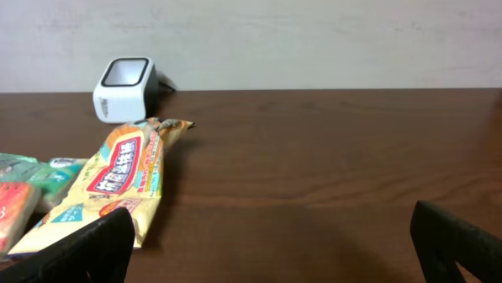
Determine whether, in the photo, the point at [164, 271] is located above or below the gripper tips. In the photo, the point at [164, 271] is below the gripper tips.
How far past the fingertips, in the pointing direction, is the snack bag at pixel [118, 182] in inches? 7.1 inches ahead.
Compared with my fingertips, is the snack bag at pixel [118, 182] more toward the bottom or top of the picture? The snack bag at pixel [118, 182] is nearer the top of the picture than the fingertips.
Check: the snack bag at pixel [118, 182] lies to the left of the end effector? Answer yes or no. yes
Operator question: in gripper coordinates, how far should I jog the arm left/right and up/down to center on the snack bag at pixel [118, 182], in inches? It's 6.6 inches to the left and 4.3 inches down in the gripper's frame.
